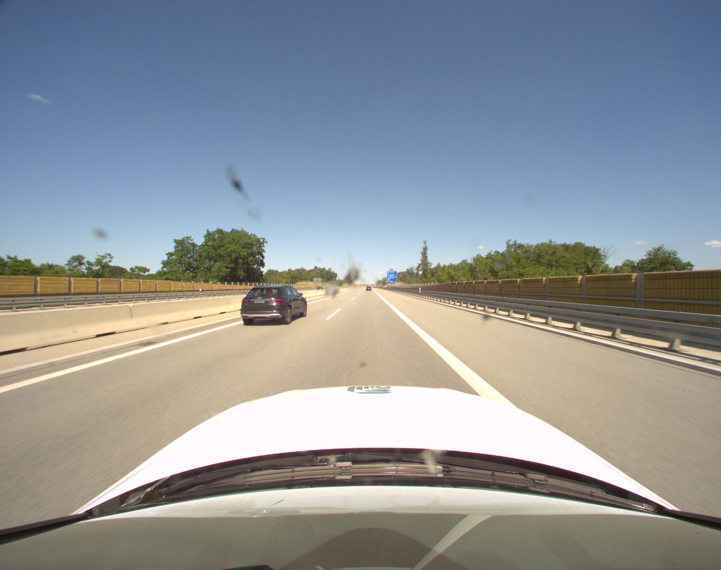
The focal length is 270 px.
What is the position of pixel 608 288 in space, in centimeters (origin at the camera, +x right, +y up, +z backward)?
(781, -17, -867)

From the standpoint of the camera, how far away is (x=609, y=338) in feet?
22.8

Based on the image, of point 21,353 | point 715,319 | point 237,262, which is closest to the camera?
point 715,319

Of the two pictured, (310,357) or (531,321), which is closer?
(310,357)

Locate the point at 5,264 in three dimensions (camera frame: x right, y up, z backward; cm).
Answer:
(-4395, 228, -3297)

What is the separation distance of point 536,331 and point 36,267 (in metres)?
54.9

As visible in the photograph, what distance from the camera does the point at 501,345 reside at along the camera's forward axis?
6.60 m

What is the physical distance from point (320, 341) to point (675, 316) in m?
8.04

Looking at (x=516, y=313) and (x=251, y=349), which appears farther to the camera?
(x=516, y=313)

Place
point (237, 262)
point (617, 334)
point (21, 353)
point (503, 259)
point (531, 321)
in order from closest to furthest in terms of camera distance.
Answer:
point (21, 353)
point (617, 334)
point (531, 321)
point (237, 262)
point (503, 259)

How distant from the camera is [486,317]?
12233mm

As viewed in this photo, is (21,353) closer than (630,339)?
Yes

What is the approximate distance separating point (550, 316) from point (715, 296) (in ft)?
13.3

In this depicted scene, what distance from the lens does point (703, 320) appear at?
5262 mm

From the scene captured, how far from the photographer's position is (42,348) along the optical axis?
604 centimetres

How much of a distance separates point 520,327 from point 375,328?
499 centimetres

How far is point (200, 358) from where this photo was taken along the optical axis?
5.79 m

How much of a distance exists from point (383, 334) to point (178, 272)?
49.4 meters

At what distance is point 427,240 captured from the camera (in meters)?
66.0

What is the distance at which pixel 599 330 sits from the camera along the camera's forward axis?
8.04m

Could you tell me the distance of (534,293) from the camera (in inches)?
491

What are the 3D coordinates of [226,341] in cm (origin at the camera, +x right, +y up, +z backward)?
(-389, -159, -754)

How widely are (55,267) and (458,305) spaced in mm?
54708
